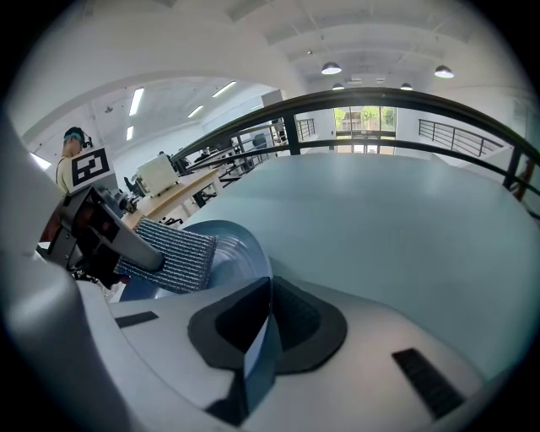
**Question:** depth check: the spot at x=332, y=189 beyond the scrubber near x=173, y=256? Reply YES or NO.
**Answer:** YES

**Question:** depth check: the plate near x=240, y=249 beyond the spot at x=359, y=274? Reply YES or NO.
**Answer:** YES

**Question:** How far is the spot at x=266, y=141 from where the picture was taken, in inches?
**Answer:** About 126.4 in from the camera.

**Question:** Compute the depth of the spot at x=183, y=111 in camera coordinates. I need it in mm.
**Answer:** Depth: 4203 mm.

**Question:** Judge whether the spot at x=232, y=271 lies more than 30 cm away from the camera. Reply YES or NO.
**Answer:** NO

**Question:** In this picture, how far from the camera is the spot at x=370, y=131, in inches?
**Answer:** Its depth is about 156.4 in.

